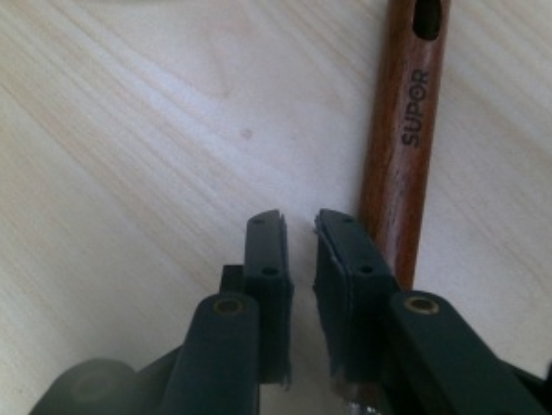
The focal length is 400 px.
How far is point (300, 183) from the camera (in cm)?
12.1
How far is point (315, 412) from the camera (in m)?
0.11
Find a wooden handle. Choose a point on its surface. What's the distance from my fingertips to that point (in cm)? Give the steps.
Where the fingertips would meet: at (295, 242), depth ~ 11.2 cm
Wooden handle: at (414, 42), depth ~ 8.9 cm
Ahead = object depth - fingertip depth = 8.9 - 11.2 = -2.3 cm
Right of the fingertips ~ 2.5 cm
Down from the fingertips ~ -4.6 cm
Straight-line distance = sqrt(ahead**2 + right**2 + down**2) = sqrt((-2.3)**2 + 2.5**2 + (-4.6)**2) = 5.7 cm
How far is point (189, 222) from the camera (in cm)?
12.1
